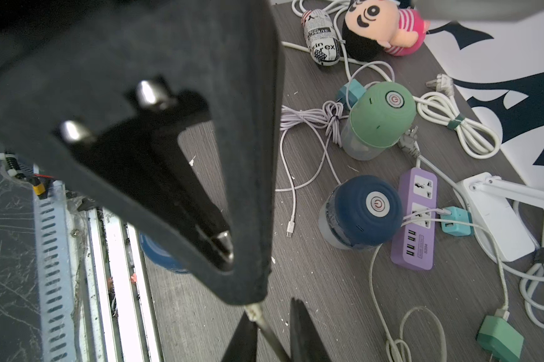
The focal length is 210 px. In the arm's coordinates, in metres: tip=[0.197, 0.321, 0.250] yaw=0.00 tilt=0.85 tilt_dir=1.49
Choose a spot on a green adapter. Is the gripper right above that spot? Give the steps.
Green adapter: pixel (500, 339)
Spot straight below the gripper: (265, 289)
Error right in the picture: about 0.335 m
Error up in the picture: about -0.058 m
Picture right, in the arm's axes = (cos(yaw), sin(yaw)) = (cos(0.00), sin(0.00)) = (1.000, 0.000)
Picture up, in the arm's axes = (-sin(yaw), cos(yaw)) = (0.000, 1.000)
Move = error right * picture right + error up * picture up = 0.335 * (1.000, 0.000) + (-0.058) * (0.000, 1.000) = (0.335, -0.058) m
Target = tip + move = (0.197, 0.321) + (0.335, -0.058) = (0.532, 0.263) m
Distance to move = sqrt(0.335^2 + (-0.058)^2) = 0.340 m
Lined up (within 0.02 m)? 0.340 >= 0.02, so no
